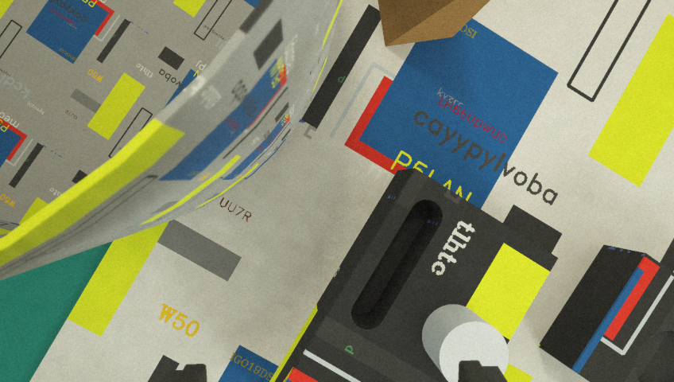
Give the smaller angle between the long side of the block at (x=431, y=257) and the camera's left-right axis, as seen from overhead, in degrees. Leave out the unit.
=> 59
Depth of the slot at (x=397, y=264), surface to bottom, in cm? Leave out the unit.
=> 2
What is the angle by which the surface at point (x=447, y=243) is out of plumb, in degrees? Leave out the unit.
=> 90
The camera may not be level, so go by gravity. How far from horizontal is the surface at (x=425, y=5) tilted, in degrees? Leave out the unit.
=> 71
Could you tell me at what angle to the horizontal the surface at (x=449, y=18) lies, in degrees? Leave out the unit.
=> 90
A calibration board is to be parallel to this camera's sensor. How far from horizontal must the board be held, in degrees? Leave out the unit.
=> 4
